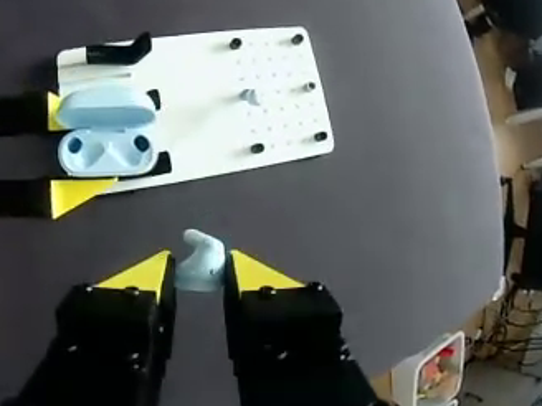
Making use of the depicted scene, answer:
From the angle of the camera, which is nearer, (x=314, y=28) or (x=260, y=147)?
(x=260, y=147)

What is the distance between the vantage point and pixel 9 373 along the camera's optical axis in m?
0.289

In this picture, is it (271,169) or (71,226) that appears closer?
(71,226)

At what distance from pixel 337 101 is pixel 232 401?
15.67 inches

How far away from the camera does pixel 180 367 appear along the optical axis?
36.2 cm

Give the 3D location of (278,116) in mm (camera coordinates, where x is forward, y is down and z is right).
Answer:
(385, -97, 9)

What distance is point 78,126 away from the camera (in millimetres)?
146

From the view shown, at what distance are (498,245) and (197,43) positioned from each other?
62.2 cm

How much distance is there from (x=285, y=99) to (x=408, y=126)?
7.87 inches

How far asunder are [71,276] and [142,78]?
0.736ft

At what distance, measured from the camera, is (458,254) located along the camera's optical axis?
0.515 metres

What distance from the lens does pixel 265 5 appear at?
0.383m

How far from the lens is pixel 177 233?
0.356 metres

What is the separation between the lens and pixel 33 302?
0.301m

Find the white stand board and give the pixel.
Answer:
(273, 99)

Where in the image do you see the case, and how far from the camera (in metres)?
(108, 137), 0.153 metres

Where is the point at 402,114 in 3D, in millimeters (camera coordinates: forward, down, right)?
(461, -116, 190)

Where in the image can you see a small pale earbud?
(200,256)

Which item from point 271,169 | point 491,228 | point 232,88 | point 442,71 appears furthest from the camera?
point 491,228

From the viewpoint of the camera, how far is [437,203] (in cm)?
49.0
